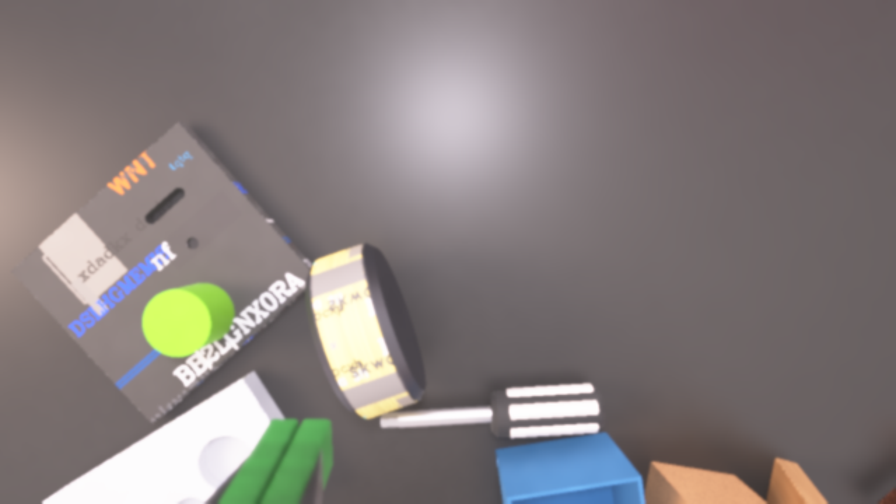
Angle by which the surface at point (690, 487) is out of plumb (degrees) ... 0°
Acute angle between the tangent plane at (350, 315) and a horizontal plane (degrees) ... 19°
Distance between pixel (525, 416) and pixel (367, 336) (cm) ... 11.4 cm
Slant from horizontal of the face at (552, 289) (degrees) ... 0°
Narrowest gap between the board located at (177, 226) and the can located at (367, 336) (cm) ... 1.1 cm
